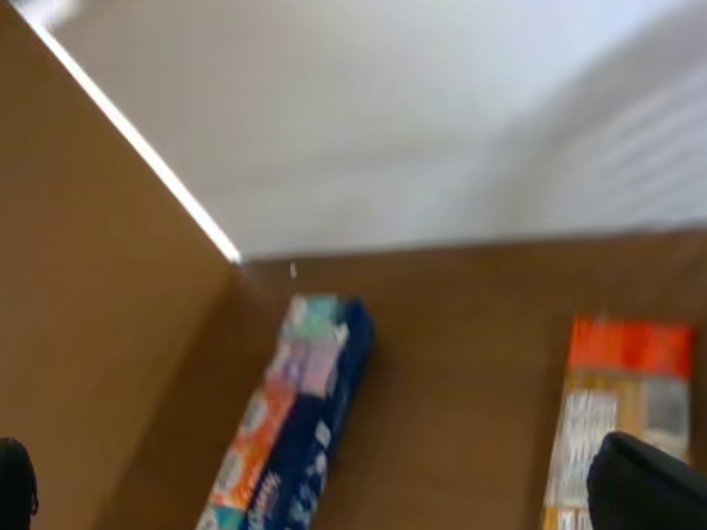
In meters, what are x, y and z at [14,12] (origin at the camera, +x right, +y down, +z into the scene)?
(-0.336, -0.250, 0.524)

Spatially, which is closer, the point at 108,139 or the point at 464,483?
the point at 464,483

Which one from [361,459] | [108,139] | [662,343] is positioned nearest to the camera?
[662,343]

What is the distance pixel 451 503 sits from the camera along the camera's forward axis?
41.7cm

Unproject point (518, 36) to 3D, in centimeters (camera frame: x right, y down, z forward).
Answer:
(12.2, -16.9, 41.4)

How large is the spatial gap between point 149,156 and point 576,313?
0.494 metres

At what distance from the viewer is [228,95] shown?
0.541m

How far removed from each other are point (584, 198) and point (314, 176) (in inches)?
10.60

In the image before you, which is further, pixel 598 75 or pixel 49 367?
pixel 49 367

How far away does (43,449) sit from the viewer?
510 mm

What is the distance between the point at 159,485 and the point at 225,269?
29.6 cm

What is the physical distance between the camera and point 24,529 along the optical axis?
8.8 centimetres

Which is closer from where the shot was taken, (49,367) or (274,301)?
(49,367)

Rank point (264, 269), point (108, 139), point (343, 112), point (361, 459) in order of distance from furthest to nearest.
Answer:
point (264, 269) > point (108, 139) > point (343, 112) > point (361, 459)

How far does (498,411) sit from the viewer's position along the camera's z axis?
453 millimetres

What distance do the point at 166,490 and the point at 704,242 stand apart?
55.0cm

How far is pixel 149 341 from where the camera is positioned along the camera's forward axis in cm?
62.8

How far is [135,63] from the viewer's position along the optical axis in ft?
1.780

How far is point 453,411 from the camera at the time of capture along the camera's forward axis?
1.541 feet

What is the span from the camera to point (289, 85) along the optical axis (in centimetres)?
51.0

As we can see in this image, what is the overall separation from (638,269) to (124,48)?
1.724ft

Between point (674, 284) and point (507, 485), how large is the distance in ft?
0.716

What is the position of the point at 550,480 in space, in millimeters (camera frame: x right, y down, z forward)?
(133, 146, 374)
